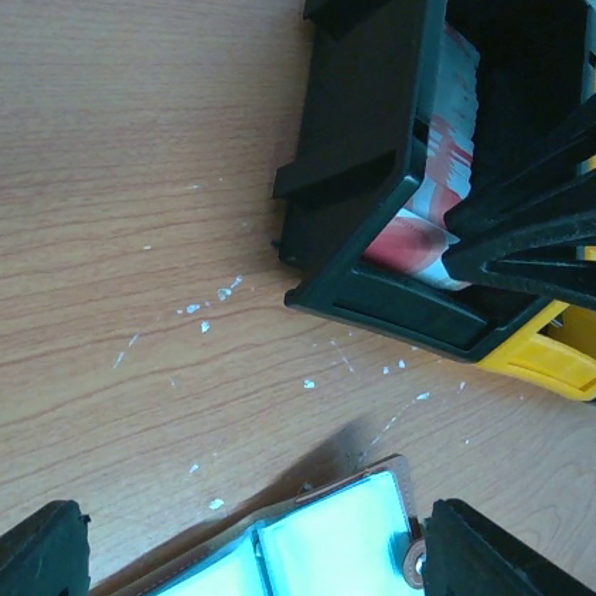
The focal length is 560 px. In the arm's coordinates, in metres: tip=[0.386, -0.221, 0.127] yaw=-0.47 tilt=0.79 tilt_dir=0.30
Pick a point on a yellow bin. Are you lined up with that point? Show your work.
Yellow bin: at (564, 361)
Spot straight below the gripper: (56, 460)
Gap right in the picture ~ 0.260 m
Gap up in the picture ~ 0.037 m
Picture right, in the arm's axes = (cos(yaw), sin(yaw)) = (cos(-0.47), sin(-0.47)) = (0.892, -0.453)
Picture up, in the arm's axes = (-sin(yaw), cos(yaw)) = (0.453, 0.892)
Move = gap right * picture right + gap up * picture up = 0.260 * (0.892, -0.453) + 0.037 * (0.453, 0.892) = (0.249, -0.085) m
Goal = tip + move = (0.386, -0.221) + (0.249, -0.085) = (0.635, -0.306) m
Length of the move = sqrt(0.249**2 + (-0.085)**2) = 0.263 m
Lined up (within 0.02 m)? 0.263 >= 0.02, so no
